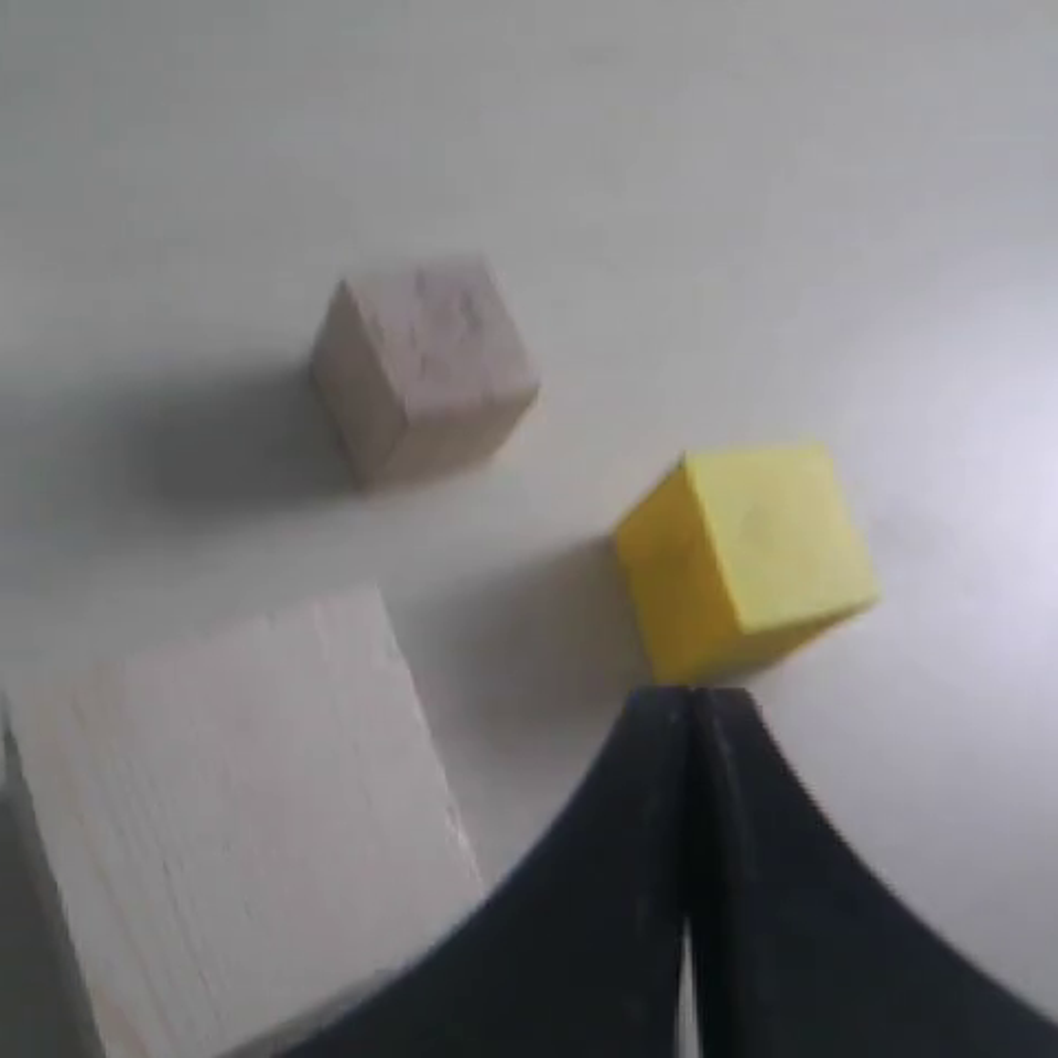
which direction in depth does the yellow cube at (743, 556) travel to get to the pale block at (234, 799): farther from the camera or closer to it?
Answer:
closer
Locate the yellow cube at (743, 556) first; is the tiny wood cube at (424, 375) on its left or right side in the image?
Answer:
left
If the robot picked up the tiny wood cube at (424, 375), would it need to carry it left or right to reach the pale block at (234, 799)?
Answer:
left
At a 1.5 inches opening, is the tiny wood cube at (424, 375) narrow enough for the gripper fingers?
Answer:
no
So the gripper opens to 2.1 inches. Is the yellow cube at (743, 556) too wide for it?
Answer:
yes
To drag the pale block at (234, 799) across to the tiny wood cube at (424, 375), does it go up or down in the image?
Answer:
up
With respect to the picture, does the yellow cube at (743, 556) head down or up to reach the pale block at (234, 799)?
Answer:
down
